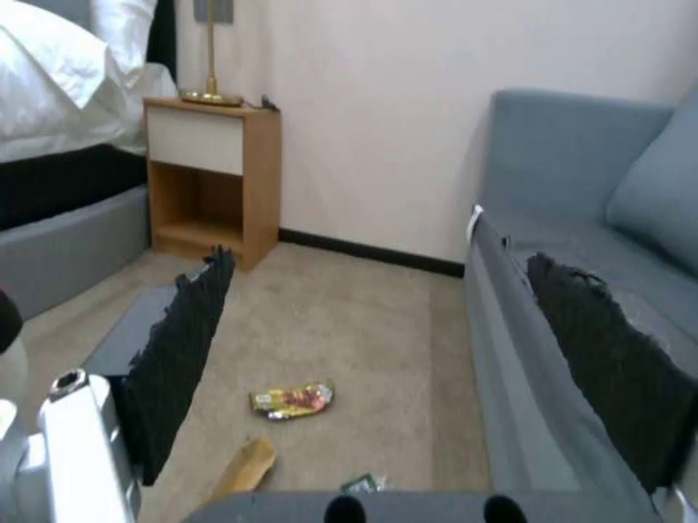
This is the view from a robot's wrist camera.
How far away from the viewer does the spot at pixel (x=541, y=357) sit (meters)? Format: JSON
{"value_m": 0.48}

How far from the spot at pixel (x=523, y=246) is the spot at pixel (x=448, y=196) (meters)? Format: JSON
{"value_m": 0.68}

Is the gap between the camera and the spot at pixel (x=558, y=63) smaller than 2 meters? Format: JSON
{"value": true}

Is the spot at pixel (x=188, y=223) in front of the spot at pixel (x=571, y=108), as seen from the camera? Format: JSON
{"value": false}

